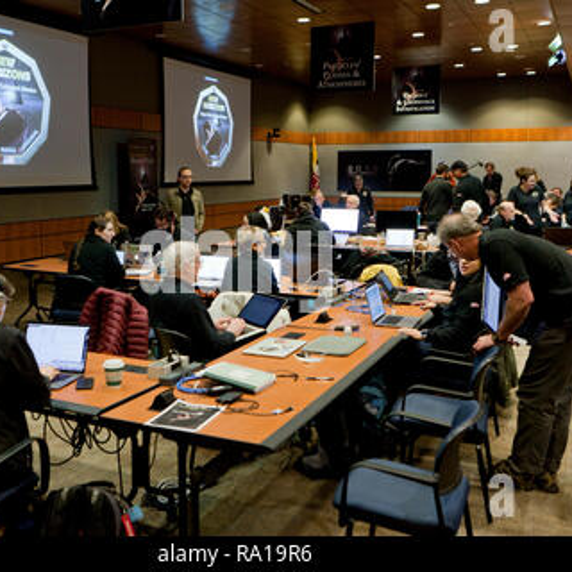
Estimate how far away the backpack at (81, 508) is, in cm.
232.0
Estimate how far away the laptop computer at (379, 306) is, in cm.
453.9
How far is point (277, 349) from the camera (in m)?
3.809
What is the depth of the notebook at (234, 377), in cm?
312.3
